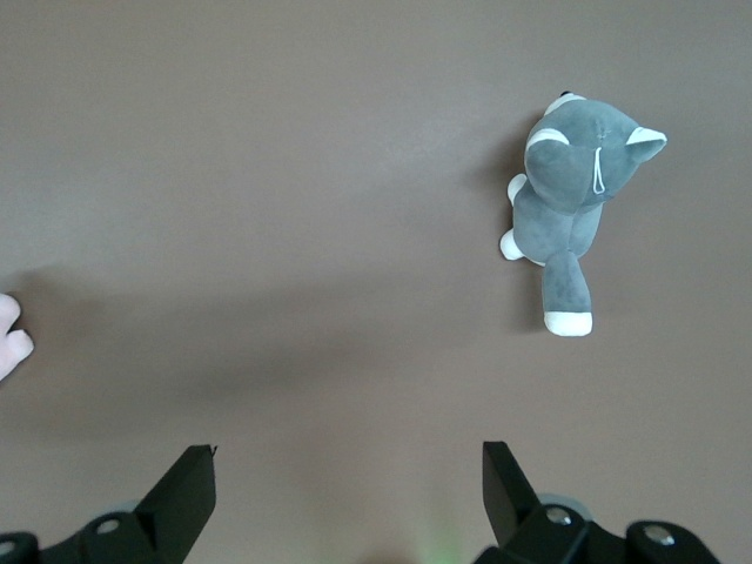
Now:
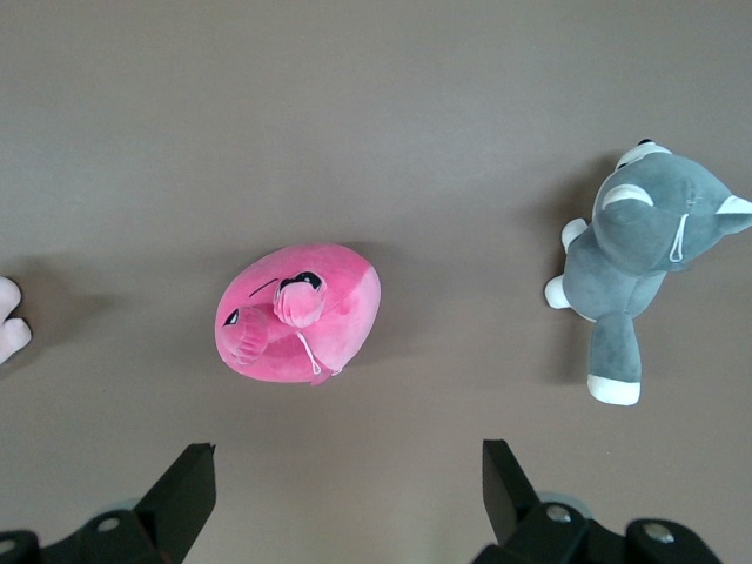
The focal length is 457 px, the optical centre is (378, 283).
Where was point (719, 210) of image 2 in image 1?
[628, 141]
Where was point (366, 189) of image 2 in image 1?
[323, 172]
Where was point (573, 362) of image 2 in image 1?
[535, 309]
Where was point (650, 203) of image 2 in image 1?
[566, 142]
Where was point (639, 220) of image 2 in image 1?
[559, 158]
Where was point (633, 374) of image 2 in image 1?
[583, 304]
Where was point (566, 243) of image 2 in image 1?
[512, 197]
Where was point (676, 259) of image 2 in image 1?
[599, 190]
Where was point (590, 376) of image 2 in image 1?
[545, 313]
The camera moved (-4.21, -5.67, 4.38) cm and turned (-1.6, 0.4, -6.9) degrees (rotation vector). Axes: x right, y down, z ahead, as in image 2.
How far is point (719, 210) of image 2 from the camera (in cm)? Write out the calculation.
Same point in image 1: (628, 141)
Lens distortion: small
Corrected for the turn = (628, 141) rotated by (1.6, -0.4, 6.9) degrees = (642, 159)
Parallax in x = 642 - 719 = -77 px
Pixels from centre = 642 - 378 = 264 px
Depth = (focal length · move right - pixels from centre · move ahead) / parallax = (457 · (-4.21) - 264 · 4.38) / (-77) = (-1923.97 - 1156.32) / (-77) = -3080.29 / (-77) = 40.0 cm
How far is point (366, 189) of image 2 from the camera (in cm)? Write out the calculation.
Same point in image 1: (323, 172)
Lens distortion: small
Corrected for the turn = (323, 172) rotated by (1.6, -0.4, 6.9) degrees = (334, 152)
Parallax in y = 152 - 189 = -37 px
Pixels from centre = 152 - 283 = -131 px
Depth = (focal length · move down - pixels from centre · move ahead) / parallax = (457 · (-5.67) - (-131) · 4.38) / (-37) = (-2591.19 - (-573.78)) / (-37) = -2017.41 / (-37) = 54.5 cm
